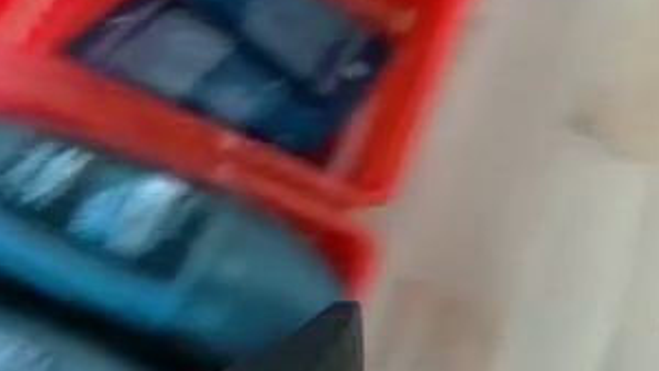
Prompt: Who's farther from the camera here, the point at (611, 29) or the point at (124, 319)?
Response: point at (611, 29)

Prompt: Which would the camera see as farther away: the point at (242, 49) or the grey bottles @ (84, 216)?
Response: point at (242, 49)

Prompt: Estimate the distance from the camera to the point at (405, 102). (in mm) No need to be exact. Digits only.
Response: 263

Prompt: Which is at less depth: the point at (192, 124) or the point at (27, 220)?
Response: point at (27, 220)

Prompt: Can you tell how far the point at (93, 310) is from the camera (mm)? No need to be exact. Digits only.
Response: 203

Prompt: Taking depth into account, what's the distance between the point at (611, 29) and the grey bottles @ (84, 216) (mm)? No need to be exact. Digits only.
Response: 257

